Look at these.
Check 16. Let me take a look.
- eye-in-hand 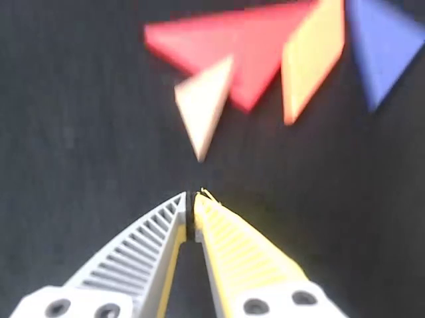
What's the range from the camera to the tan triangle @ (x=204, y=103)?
0.159 meters
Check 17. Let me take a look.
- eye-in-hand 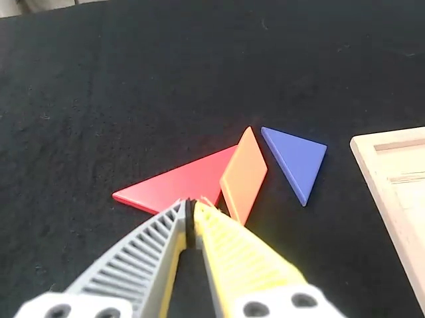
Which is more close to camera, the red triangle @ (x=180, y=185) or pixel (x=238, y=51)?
the red triangle @ (x=180, y=185)
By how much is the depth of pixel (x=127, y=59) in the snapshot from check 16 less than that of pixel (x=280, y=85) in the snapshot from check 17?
0.074 meters
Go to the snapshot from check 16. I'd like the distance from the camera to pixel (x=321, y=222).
0.150 meters
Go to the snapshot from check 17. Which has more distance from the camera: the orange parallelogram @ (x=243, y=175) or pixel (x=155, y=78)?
pixel (x=155, y=78)
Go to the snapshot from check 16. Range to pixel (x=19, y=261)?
0.145 meters
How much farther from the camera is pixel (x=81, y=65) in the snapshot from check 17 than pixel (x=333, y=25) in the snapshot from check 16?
0.108 meters
